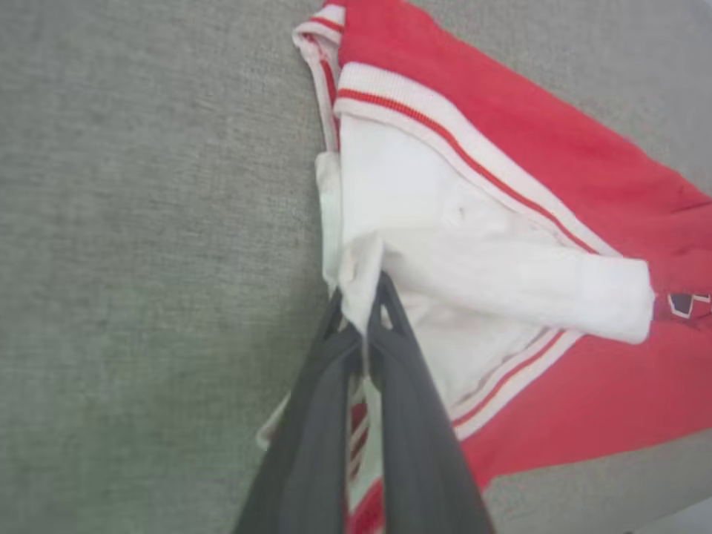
camera to pixel (564, 337) distance pls -> 15 centimetres
How far from the camera would you say the white sleeve at (431, 244) is? -> 12 centimetres
Can you tell how far pixel (567, 162) is from the camera? -> 16 centimetres
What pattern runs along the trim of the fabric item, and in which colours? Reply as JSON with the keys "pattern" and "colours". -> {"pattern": "stripes", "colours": ["red", "white"]}
How far from the camera would you say pixel (414, 242) is? -> 11 centimetres
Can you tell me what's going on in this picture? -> A dark gripper is pinching part of a red and white garment that lies folded on a grey fabric-like surface.
